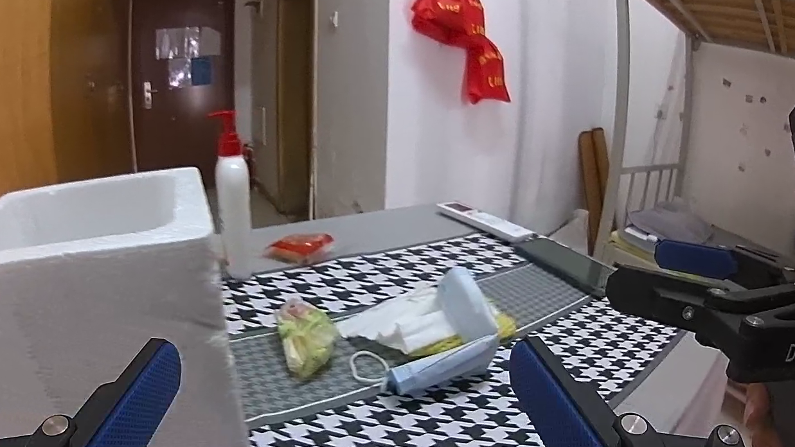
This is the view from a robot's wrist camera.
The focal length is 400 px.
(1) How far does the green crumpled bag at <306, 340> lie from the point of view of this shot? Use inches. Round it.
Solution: 12 inches
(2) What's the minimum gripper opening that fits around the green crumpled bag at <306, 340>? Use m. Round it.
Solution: 0.05 meters
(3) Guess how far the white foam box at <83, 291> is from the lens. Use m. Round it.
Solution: 0.15 meters
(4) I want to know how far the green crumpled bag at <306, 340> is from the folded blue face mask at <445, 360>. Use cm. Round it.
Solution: 11 centimeters
